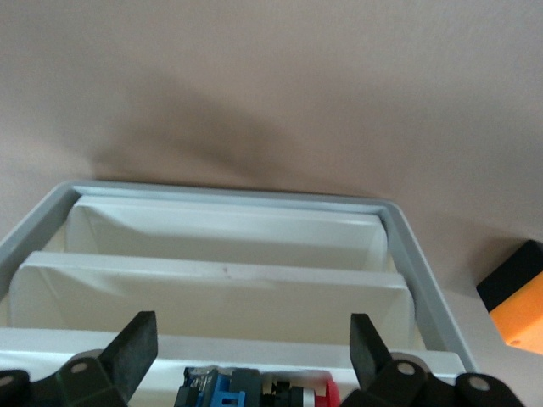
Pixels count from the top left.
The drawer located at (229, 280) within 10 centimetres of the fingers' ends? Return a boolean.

true

